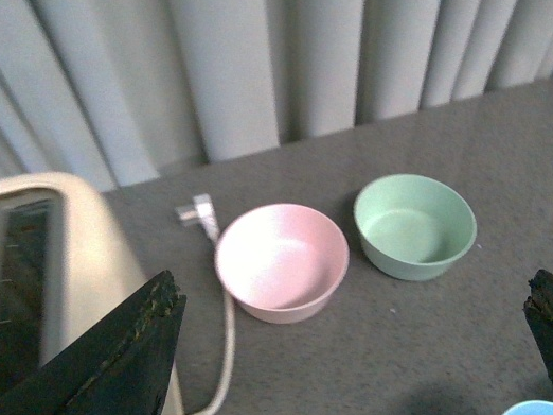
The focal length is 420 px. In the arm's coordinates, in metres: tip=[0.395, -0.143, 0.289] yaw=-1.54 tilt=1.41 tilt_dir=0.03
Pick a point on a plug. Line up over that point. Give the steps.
Plug: at (196, 211)
Going straight down, the gripper lands: below the picture
Offset right in the picture ≈ -0.125 m
Offset up in the picture ≈ 0.274 m
Picture right, in the arm's axes = (cos(yaw), sin(yaw)) = (cos(-1.54), sin(-1.54)) = (0.031, -1.000)
Picture up, in the arm's axes = (-sin(yaw), cos(yaw)) = (1.000, 0.031)
Move = offset right × picture right + offset up × picture up = -0.125 × (0.031, -1.000) + 0.274 × (1.000, 0.031) = (0.270, 0.133) m
New position = tip + move = (0.395, -0.143) + (0.270, 0.133) = (0.665, -0.010) m
Length of the move = √(0.270² + 0.133²) = 0.301 m
Lined up before moving (within 0.02 m)? 0.301 ≥ 0.02, so no
